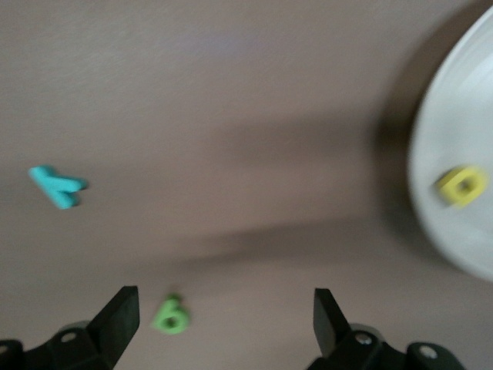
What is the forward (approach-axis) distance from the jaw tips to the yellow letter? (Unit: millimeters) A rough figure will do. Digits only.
44

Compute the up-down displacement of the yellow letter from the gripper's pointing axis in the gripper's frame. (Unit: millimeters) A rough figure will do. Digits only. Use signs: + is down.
-54

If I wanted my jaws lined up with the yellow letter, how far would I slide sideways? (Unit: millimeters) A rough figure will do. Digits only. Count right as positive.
158

